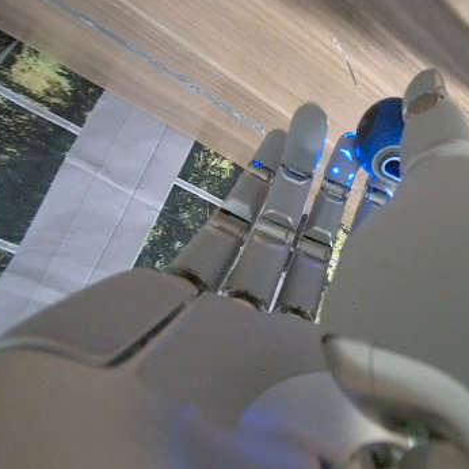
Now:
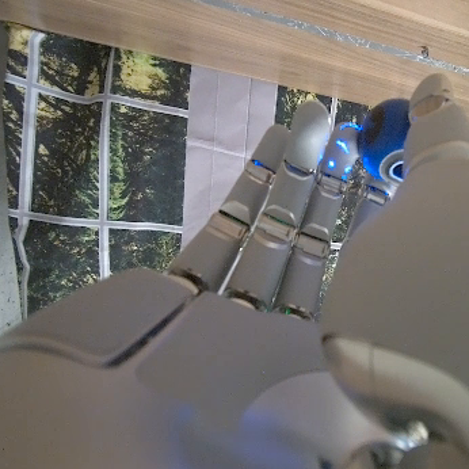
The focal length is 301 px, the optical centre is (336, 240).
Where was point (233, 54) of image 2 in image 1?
[143, 94]
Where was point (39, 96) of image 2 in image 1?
out of view
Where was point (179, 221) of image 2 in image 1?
[17, 239]
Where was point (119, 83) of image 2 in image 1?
[6, 73]
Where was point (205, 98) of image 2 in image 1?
[107, 124]
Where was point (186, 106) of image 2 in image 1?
[81, 124]
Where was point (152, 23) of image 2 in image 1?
[52, 31]
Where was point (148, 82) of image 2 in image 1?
[45, 86]
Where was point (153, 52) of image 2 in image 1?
[65, 62]
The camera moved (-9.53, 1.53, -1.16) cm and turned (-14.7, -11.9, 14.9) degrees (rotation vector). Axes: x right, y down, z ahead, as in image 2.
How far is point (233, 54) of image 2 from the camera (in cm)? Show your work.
Match in image 1: (143, 94)
Lens distortion: small, but non-square pixels can throw off triangulation
Depth by eye ≈ 45.4 cm
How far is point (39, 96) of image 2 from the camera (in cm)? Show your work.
Match in image 1: out of view, so can't triangulate
Depth by eye ≈ 49.8 cm
